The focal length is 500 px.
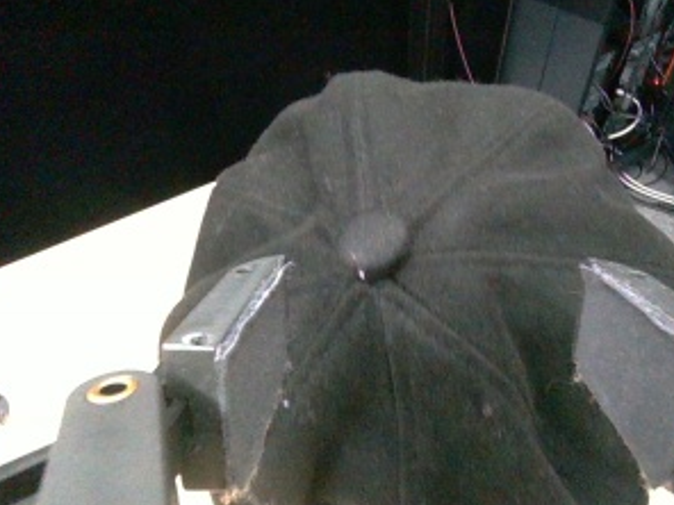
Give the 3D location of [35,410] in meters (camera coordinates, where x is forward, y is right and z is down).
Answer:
(0.402, -0.232, 0.122)

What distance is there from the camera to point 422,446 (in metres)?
0.140

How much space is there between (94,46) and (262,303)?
99.9 cm

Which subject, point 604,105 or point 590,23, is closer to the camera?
point 590,23

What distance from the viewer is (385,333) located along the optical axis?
0.136 metres

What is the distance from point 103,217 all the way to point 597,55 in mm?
1214

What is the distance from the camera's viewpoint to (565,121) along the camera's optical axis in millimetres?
184

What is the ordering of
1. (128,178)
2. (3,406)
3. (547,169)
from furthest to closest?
(128,178), (3,406), (547,169)

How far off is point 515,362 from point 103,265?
46.7cm

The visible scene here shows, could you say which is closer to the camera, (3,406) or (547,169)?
(547,169)

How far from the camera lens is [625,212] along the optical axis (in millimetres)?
159

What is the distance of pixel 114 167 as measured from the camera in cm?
106.2

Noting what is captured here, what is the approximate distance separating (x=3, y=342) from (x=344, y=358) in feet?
1.405

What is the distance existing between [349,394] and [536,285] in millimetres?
63

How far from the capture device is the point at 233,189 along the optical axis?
217mm

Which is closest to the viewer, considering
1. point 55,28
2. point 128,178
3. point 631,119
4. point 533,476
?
point 533,476

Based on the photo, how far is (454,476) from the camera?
13.9 cm

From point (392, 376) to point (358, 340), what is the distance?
0.55 inches

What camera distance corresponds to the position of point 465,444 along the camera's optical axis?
0.444ft

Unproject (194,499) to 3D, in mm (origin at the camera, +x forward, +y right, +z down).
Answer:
(344, -96, 168)

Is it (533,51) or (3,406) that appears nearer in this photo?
(3,406)

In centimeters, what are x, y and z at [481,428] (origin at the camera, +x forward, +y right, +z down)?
(13.3, 4.0, 4.9)

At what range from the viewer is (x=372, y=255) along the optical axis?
135 mm
